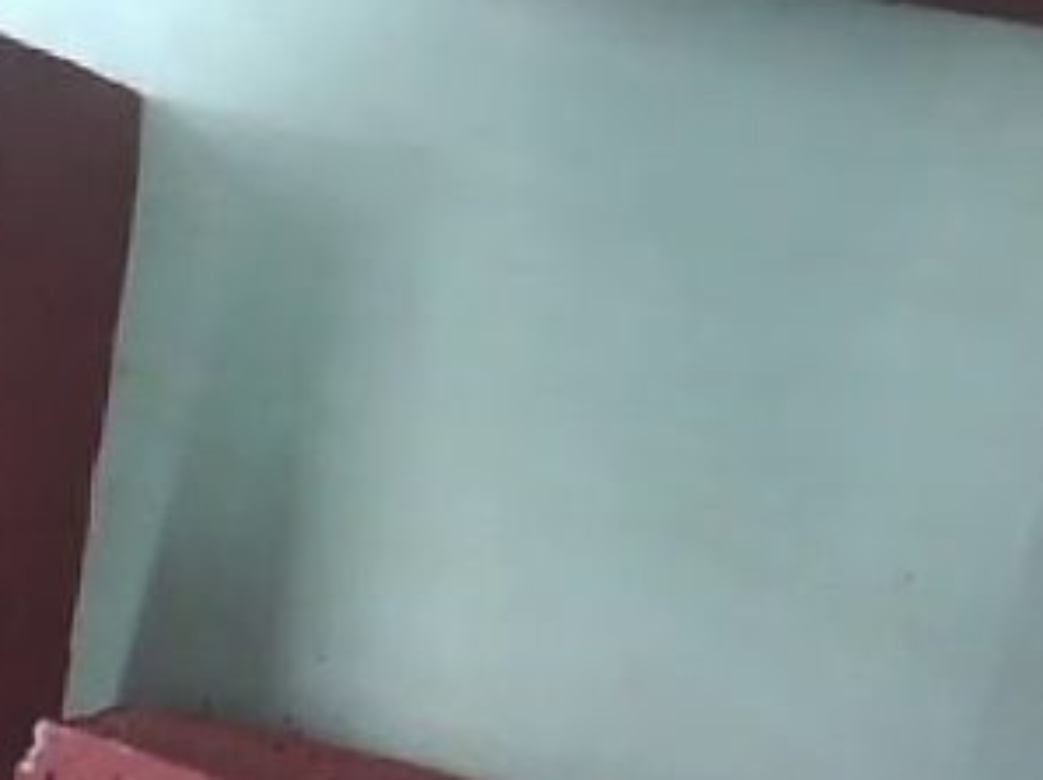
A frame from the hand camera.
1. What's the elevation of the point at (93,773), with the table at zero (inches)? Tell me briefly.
Its height is 2.0 in.
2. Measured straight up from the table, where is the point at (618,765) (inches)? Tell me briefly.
It's 0.0 in up.
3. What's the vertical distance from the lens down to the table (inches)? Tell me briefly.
It's 9.7 in up.
